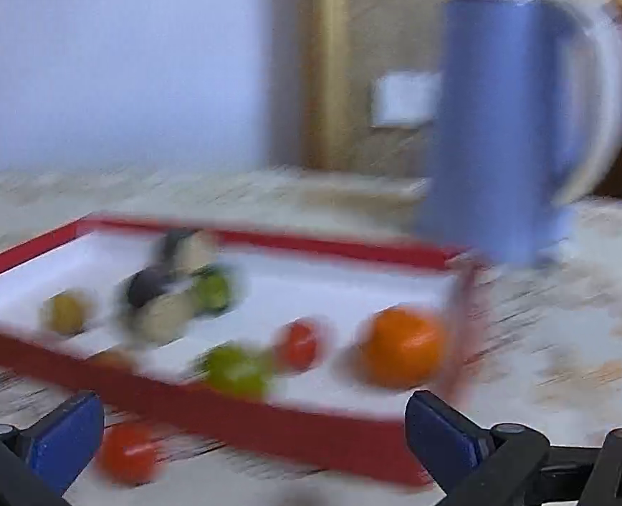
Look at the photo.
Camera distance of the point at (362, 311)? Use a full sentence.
The point at (362, 311) lies at roughly 0.342 meters from the camera.
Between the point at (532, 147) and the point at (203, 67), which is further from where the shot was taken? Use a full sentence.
Between the point at (203, 67) and the point at (532, 147), the object deeper in the scene is the point at (203, 67).
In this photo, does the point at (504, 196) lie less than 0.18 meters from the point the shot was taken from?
no
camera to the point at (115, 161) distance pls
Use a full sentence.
Looking through the camera, the point at (115, 161) is about 1.063 meters away.
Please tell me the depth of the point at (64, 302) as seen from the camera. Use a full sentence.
The distance from the camera to the point at (64, 302) is 0.292 meters.
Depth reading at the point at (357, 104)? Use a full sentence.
The camera sees the point at (357, 104) at a depth of 0.961 meters.
